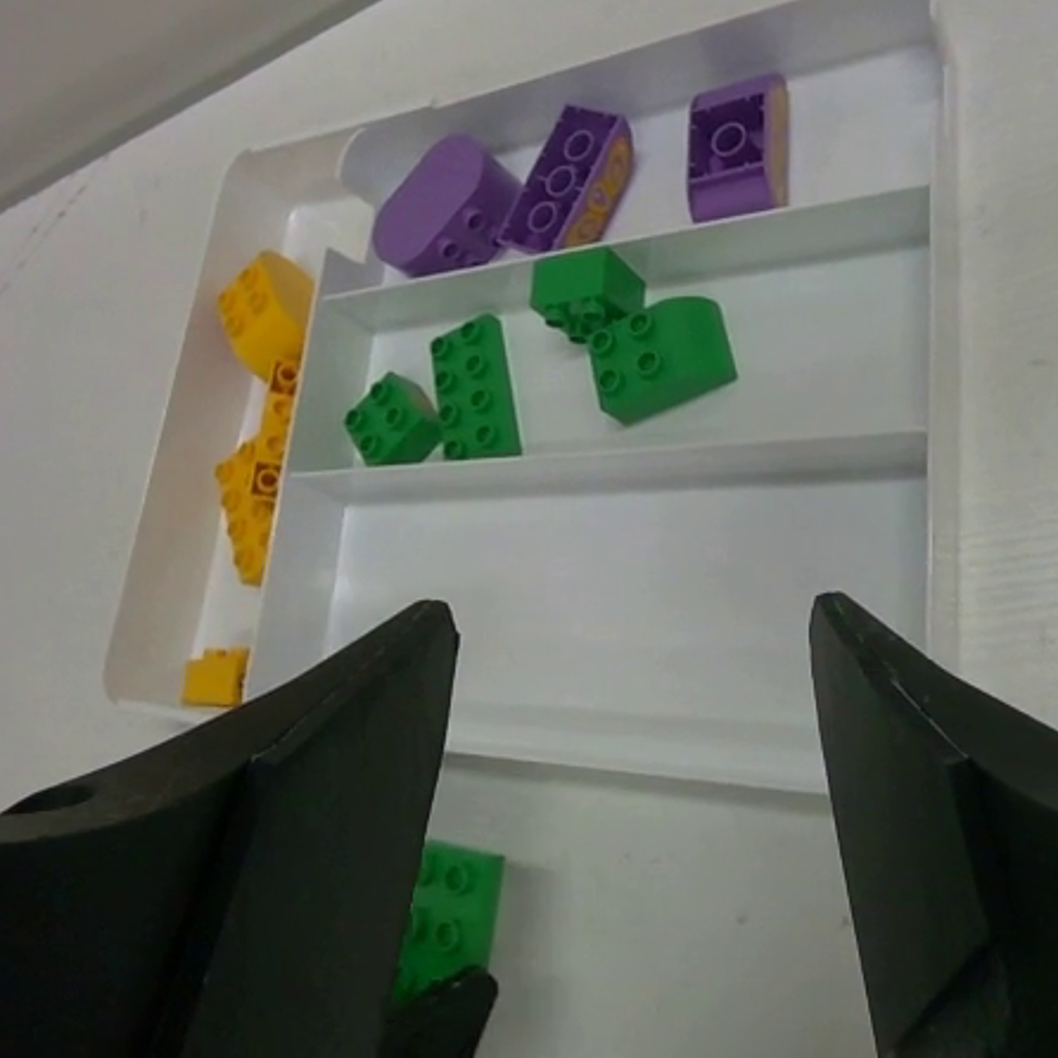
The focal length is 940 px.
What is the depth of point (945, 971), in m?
0.079
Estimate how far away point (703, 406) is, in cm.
34.0
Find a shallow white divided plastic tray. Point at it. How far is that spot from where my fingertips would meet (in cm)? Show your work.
Where the fingertips would meet: pixel (631, 617), depth ≈ 14.9 cm
Shallow white divided plastic tray: pixel (629, 572), depth ≈ 33.8 cm
Forward = object depth − fingertip depth = 33.8 − 14.9 = 18.9 cm
Right of the fingertips ≈ -0.7 cm
Down from the fingertips ≈ 0.9 cm
Total distance = √(forward² + right² + down²) = √(18.9² + (-0.7)² + 0.9²) = 18.9 cm
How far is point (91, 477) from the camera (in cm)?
52.1
